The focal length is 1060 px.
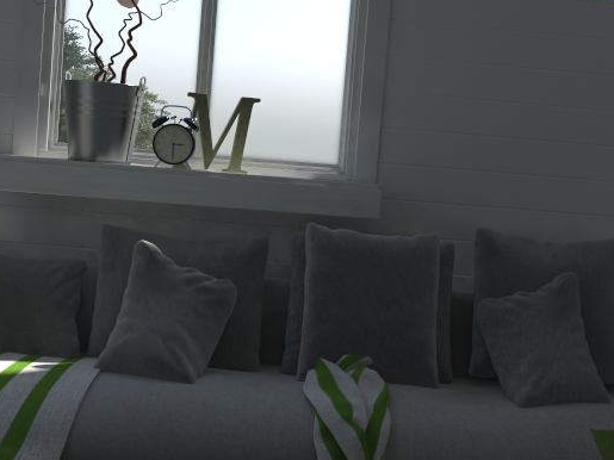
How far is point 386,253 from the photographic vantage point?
383 cm

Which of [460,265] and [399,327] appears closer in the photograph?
[399,327]

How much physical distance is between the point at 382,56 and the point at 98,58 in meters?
1.14

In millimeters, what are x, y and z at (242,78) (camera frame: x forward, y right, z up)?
(4420, -267, 633)

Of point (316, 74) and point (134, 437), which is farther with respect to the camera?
point (316, 74)

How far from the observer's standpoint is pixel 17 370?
3.54 meters

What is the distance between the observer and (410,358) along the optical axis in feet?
12.2

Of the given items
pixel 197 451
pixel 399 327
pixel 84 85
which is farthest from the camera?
pixel 84 85

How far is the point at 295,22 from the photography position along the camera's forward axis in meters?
4.41

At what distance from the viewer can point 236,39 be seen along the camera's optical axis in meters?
4.41

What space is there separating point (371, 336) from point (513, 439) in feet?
2.28

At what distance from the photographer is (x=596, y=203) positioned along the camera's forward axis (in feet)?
14.5

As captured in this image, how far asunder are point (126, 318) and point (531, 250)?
5.01 feet

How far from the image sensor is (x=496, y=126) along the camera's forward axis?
173 inches

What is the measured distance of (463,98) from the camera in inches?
172

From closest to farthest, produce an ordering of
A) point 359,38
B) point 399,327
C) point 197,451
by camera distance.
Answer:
point 197,451 → point 399,327 → point 359,38

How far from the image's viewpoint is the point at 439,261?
389 centimetres

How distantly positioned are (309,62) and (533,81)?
94 centimetres

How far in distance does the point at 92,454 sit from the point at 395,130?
1.94 meters

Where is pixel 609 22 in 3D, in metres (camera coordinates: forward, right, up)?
(4.36, 1.27, 0.87)

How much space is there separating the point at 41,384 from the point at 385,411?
1087mm

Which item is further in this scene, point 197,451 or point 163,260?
point 163,260

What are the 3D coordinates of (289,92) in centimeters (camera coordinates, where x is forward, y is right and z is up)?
(443, -7, 58)
